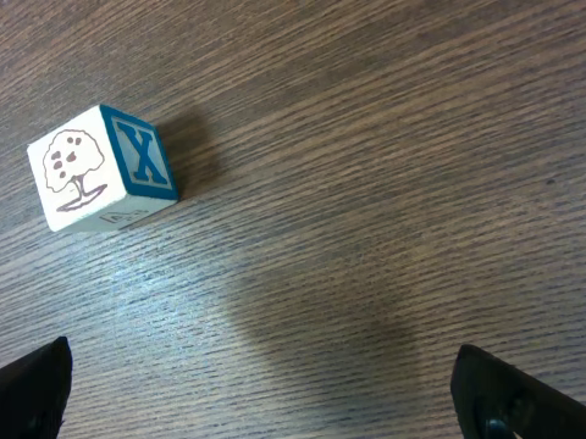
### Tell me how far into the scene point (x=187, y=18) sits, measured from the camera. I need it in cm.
14.0

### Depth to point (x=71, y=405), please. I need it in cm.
14.8

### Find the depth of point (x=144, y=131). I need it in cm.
13.2

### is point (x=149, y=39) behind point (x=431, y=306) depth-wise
Yes

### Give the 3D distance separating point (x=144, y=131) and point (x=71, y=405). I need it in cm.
11.1

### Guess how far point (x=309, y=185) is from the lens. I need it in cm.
12.8

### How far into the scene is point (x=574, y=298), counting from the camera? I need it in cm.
11.0

